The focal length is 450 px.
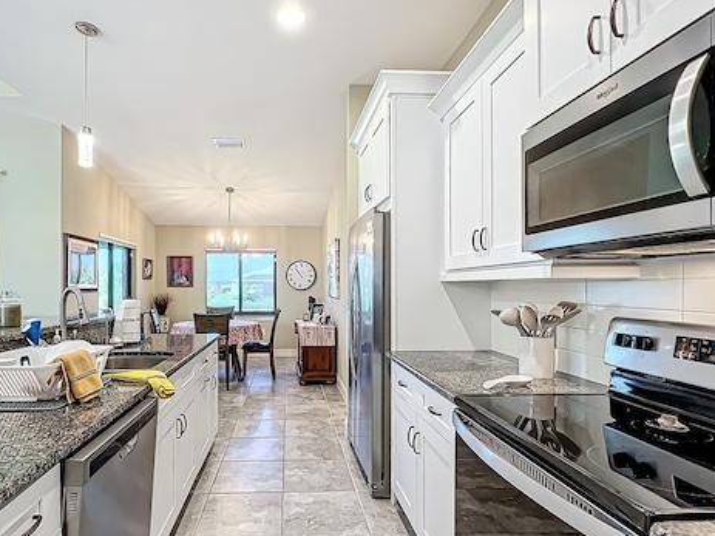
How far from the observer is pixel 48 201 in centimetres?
399

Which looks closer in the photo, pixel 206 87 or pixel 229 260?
pixel 206 87

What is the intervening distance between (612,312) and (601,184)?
0.73 metres

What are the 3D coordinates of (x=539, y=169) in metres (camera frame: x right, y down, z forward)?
(0.57, -0.31, 1.56)

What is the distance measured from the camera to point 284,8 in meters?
2.78

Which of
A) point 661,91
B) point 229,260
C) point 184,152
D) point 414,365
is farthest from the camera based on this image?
point 229,260

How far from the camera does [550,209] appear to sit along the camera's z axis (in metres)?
1.51

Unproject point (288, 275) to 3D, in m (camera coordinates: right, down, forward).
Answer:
(-1.32, 0.15, 8.31)

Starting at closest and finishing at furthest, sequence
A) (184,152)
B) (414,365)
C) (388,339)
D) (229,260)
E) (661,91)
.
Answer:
(661,91) < (414,365) < (388,339) < (184,152) < (229,260)

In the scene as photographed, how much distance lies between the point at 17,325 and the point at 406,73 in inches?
98.6

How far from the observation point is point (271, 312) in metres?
8.26

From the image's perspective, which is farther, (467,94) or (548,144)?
(467,94)

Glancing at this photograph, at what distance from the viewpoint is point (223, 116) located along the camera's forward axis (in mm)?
4246

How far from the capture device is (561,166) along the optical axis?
1448mm

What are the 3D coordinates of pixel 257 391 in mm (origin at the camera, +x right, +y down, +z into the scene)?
(-1255, 1529, 5412)

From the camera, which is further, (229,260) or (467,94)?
(229,260)

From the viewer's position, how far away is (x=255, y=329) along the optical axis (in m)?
6.24

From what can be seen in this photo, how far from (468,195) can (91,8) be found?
98.1 inches

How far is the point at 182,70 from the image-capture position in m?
3.43

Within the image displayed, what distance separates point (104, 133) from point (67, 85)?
3.05 feet

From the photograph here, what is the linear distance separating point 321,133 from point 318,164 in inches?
34.7

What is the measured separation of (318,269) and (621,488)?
7641mm

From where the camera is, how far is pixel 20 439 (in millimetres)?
1059
